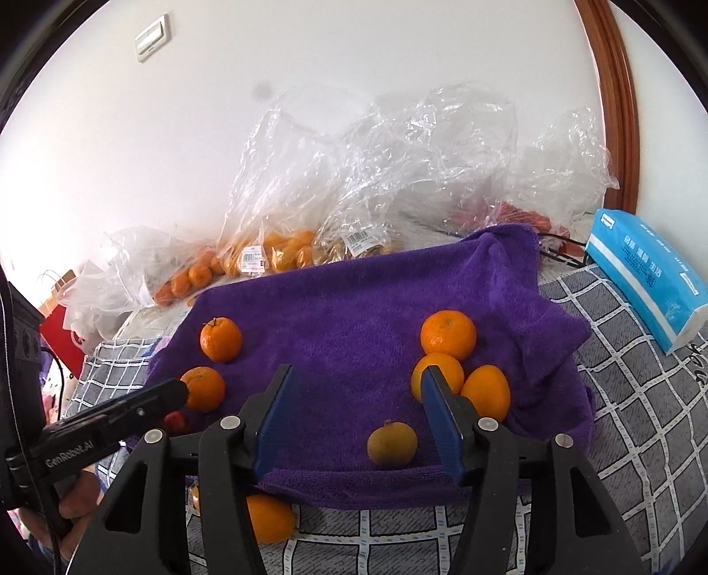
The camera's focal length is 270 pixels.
Using depth, how far is the yellowish fruit at (x=392, y=443) from the purple towel at (x=354, y=305) (centimeters)?
About 15.3 centimeters, straight-line.

Does the purple towel at (x=354, y=305) appear closer to the camera than the yellowish fruit at (x=392, y=443) in this picture? Reply YES or NO.
NO

distance camera the point at (x=274, y=420)
Report lengths in centimeters.
About 8.0 centimeters from the camera.

please estimate depth for the point at (x=421, y=231)
Report lengths in centimeters.
Somewhere near 29.5 centimeters.

